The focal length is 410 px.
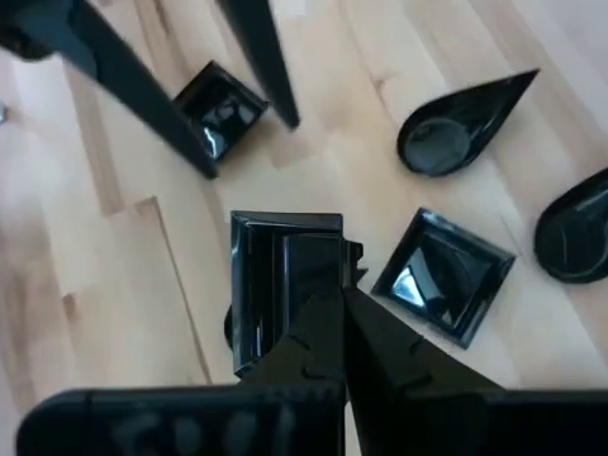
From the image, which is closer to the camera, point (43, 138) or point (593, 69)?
point (593, 69)

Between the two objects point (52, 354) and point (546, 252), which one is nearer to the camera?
point (546, 252)

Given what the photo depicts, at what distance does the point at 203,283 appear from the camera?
0.277 m

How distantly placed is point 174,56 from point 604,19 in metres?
0.313

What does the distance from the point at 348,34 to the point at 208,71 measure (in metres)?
0.108

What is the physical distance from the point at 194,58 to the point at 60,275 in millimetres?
192

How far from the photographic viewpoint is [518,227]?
252mm

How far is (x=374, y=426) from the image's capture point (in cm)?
7.4

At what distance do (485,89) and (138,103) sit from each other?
0.223 metres

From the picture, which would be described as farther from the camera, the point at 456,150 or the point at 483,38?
the point at 483,38

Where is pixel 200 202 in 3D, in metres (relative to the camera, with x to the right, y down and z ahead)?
(-0.073, -0.018, 0.292)

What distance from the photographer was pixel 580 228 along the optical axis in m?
0.237

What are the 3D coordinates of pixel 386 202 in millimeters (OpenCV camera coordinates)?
(55, -17, 270)

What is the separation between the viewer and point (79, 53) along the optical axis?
0.340 ft

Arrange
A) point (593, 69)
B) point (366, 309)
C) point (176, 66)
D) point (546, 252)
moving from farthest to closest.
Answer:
point (176, 66) → point (593, 69) → point (546, 252) → point (366, 309)

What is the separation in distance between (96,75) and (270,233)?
64 mm

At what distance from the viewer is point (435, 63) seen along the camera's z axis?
0.947 feet

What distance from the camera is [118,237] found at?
0.971ft

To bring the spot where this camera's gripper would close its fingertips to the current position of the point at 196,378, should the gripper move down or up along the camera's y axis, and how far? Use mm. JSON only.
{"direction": "down", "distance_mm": 76}

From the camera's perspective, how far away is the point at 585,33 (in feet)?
0.905

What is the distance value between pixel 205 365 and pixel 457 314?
160mm

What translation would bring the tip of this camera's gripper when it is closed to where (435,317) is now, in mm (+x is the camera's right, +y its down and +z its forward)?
(65, 32, 129)

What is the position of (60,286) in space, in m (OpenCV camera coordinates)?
(-0.175, 0.042, 0.294)

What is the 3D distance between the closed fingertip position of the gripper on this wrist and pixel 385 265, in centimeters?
14.4

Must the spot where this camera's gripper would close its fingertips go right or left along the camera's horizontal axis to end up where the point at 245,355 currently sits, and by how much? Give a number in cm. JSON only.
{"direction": "left", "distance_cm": 3.0}

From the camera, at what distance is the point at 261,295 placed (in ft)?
0.430

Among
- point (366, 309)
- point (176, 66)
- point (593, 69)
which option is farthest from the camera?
point (176, 66)
